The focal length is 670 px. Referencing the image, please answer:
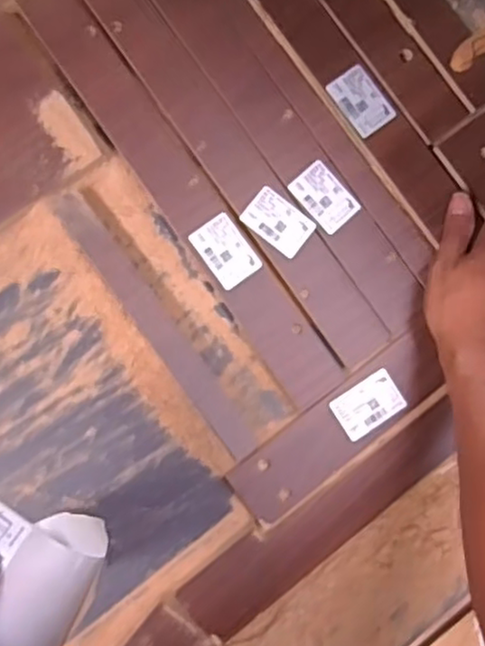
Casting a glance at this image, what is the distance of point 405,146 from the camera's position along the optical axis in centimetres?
61.7

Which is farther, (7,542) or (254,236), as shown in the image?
(254,236)

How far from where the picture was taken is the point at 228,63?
2.008 feet

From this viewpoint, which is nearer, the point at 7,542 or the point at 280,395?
the point at 7,542

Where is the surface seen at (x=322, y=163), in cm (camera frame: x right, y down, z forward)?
(7.5, -14.8, 61.3)

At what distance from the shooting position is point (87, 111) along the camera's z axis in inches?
23.87

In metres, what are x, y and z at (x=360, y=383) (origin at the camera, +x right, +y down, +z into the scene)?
(0.108, 0.054, 0.606)

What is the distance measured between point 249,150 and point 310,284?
13.6 centimetres

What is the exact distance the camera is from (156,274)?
619mm

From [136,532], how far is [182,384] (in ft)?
0.445

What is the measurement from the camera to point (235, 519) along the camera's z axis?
1.985ft

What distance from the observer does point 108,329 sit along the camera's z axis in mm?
612

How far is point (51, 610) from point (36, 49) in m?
0.468

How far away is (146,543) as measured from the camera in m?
0.606

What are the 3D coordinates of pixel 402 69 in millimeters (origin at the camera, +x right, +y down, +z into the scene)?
(152, -240, 616)

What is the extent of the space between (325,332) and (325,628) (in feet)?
0.866

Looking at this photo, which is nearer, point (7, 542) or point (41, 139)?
point (7, 542)

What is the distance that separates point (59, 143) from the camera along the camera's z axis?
1.958 ft

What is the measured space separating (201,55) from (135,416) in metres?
0.335

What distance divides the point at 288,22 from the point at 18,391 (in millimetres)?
415

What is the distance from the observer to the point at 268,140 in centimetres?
61.2
